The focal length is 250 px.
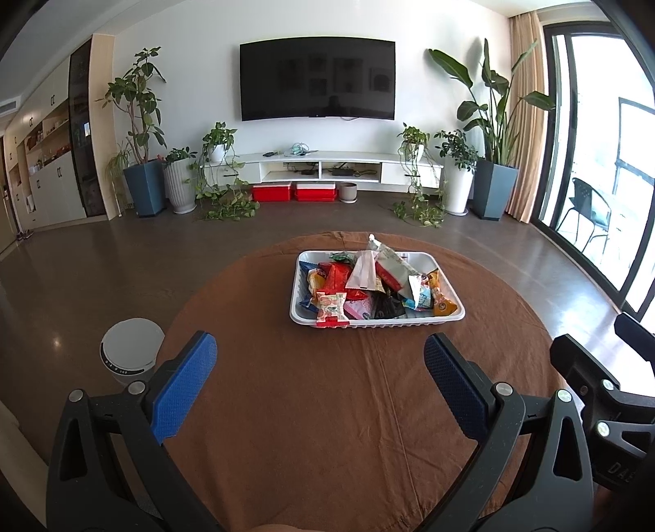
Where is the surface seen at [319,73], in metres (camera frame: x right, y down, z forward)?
(-0.028, -1.527, 1.641)

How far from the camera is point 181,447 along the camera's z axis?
0.684ft

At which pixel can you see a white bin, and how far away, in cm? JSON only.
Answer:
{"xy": [131, 348], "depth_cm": 58.5}

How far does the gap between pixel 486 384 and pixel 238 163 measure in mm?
2169

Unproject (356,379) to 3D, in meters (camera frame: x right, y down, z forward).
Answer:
(0.046, 0.158, 0.311)

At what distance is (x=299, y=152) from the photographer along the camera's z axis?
2.085 meters

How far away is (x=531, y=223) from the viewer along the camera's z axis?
230.7cm

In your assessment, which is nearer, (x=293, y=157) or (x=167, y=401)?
(x=167, y=401)

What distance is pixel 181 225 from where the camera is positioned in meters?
1.947

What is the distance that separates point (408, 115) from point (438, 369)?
7.934 feet

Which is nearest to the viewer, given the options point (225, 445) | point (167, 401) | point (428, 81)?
point (167, 401)

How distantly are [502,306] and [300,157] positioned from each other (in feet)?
6.362

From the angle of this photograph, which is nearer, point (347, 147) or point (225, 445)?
point (225, 445)

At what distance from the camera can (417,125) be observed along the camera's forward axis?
199.0cm

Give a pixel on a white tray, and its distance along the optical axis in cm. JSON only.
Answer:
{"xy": [450, 317], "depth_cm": 36.3}

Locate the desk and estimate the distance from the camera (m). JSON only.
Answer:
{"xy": [328, 430], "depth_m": 0.250}

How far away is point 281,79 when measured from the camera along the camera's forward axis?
1.648 meters

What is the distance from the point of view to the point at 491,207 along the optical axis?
2.219 meters

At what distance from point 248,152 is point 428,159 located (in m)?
1.746

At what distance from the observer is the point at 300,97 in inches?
68.84
